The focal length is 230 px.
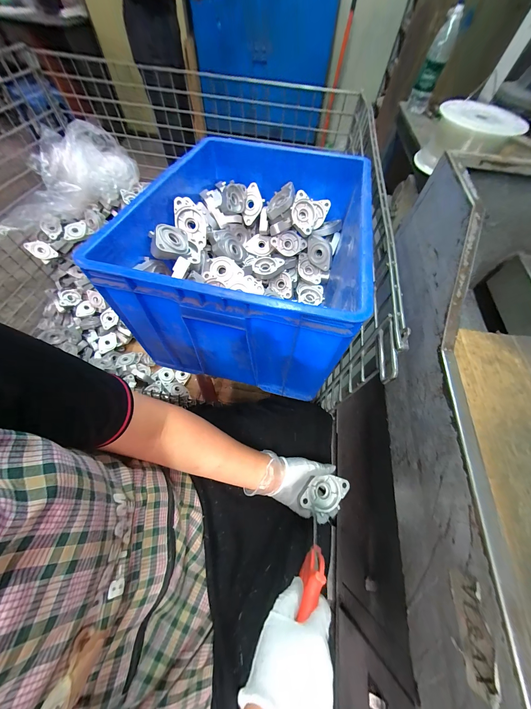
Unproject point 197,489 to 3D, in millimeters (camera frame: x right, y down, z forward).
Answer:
(-113, 223, 383)

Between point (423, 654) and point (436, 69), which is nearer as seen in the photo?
point (423, 654)

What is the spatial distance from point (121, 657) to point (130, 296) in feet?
1.435

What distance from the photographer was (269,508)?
431 millimetres

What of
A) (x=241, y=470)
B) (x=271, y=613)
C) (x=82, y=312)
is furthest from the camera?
(x=82, y=312)

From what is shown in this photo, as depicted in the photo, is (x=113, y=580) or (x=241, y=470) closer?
(x=113, y=580)

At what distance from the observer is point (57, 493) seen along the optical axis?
166 mm

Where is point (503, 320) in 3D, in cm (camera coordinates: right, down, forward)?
(47.5, -6.7, 46.2)

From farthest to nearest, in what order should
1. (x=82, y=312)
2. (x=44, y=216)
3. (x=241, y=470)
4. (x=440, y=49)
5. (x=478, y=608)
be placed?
(x=440, y=49), (x=82, y=312), (x=44, y=216), (x=241, y=470), (x=478, y=608)

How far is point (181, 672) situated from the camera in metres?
0.308

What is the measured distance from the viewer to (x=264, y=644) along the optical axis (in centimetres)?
22.9

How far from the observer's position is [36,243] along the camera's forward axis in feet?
2.875

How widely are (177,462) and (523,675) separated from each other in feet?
1.219

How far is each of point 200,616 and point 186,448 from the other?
0.755 feet

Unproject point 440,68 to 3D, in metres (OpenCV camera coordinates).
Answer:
(0.961, -1.571, 1.272)

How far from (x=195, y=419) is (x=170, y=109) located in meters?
1.151

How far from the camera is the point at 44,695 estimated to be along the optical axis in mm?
159

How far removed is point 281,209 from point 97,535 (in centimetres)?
70.8

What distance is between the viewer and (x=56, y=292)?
100.3 cm

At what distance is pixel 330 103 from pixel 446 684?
149.8 centimetres

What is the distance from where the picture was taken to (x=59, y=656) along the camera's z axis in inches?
6.48

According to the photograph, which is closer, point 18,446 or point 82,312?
point 18,446

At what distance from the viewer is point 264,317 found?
319 mm
